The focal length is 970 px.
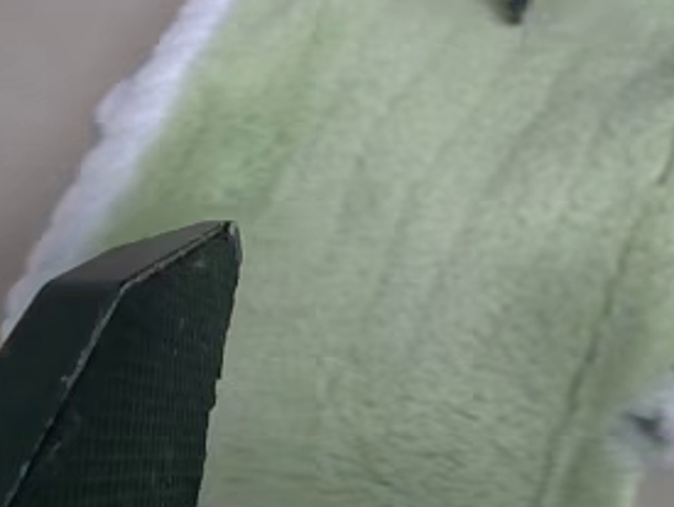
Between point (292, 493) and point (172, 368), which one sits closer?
point (172, 368)

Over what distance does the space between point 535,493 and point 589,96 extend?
81 mm

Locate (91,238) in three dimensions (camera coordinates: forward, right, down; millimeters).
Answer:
(182, -44, -3)

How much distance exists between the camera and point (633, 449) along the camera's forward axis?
0.548 feet

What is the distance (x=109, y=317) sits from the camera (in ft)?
0.250

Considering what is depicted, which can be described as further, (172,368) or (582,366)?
(582,366)

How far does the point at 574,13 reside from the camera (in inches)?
8.18

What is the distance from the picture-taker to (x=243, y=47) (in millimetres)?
201

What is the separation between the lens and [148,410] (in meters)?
0.082

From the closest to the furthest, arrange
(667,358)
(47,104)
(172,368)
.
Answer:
(172,368)
(667,358)
(47,104)

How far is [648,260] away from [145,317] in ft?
0.388

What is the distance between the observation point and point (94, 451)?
0.072m

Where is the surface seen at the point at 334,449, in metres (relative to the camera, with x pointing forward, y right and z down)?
(0.177, 0.000, 0.035)

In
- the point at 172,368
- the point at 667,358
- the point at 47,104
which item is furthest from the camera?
the point at 47,104

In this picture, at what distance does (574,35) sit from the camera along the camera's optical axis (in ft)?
0.672

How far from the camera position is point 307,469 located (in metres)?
0.176

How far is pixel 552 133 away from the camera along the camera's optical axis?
19.1cm

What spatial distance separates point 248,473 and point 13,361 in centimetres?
10.8

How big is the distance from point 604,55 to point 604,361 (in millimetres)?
70

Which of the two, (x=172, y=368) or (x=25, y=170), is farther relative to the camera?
(x=25, y=170)

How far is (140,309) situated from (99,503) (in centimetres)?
1.6

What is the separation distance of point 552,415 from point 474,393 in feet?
0.048

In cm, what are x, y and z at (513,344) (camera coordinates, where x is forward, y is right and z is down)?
(17.8, 3.3, 1.7)
